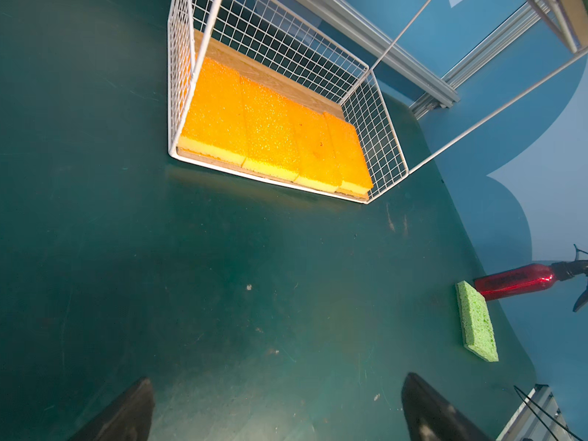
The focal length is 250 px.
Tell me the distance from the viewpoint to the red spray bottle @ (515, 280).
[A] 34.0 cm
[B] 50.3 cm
B
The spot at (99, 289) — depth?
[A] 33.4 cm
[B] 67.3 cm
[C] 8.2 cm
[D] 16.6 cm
D
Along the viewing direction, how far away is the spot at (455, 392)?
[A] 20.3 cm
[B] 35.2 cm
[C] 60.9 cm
B
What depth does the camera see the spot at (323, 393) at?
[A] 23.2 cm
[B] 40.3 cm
A
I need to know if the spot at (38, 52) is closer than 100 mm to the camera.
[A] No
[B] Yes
A
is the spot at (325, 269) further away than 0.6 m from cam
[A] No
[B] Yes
A
